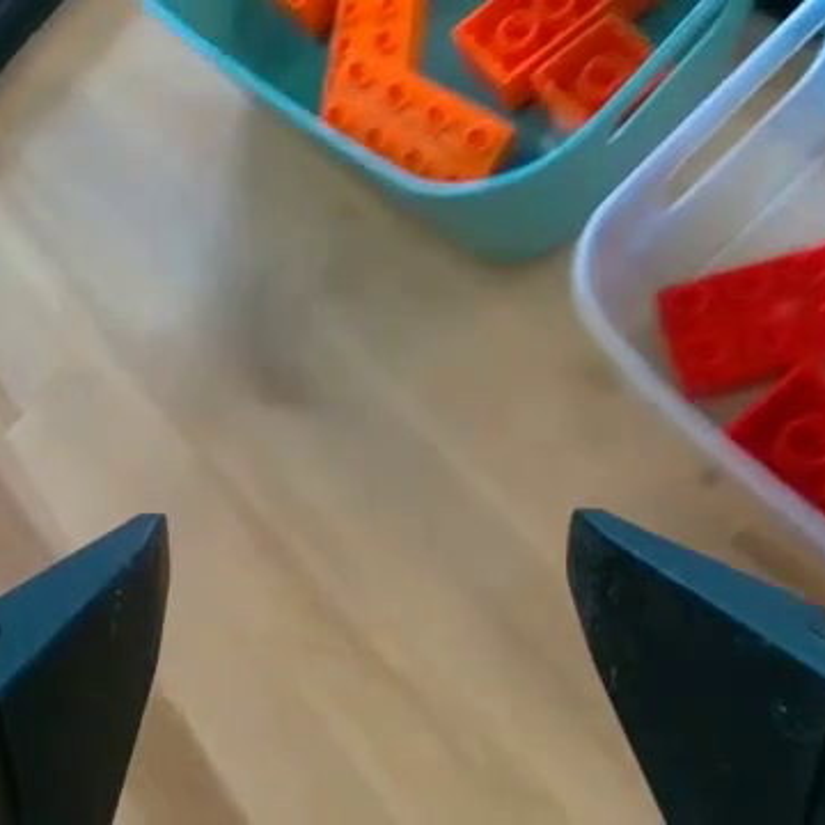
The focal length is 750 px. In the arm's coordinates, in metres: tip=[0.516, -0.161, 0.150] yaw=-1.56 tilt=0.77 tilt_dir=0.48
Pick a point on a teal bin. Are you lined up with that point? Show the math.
Teal bin: pixel (486, 211)
Spot straight below the gripper: (525, 604)
Error right in the picture ≈ 0.008 m, ignoring height (the point only appears left of the landing spot because of the viewpoint)
Error up in the picture ≈ 0.102 m
Picture right, in the arm's axes = (cos(yaw), sin(yaw)) = (cos(-1.56), sin(-1.56)) = (0.011, -1.000)
Picture up, in the arm's axes = (-sin(yaw), cos(yaw)) = (1.000, 0.011)
Move = error right × picture right + error up × picture up = 0.008 × (0.011, -1.000) + 0.102 × (1.000, 0.011) = (0.102, -0.007) m
Target = tip + move = (0.516, -0.161) + (0.102, -0.007) = (0.618, -0.168) m
Length of the move = √(0.102² + (-0.007)²) = 0.102 m
Lined up (within 0.02 m)? 0.102 ≥ 0.02, so no
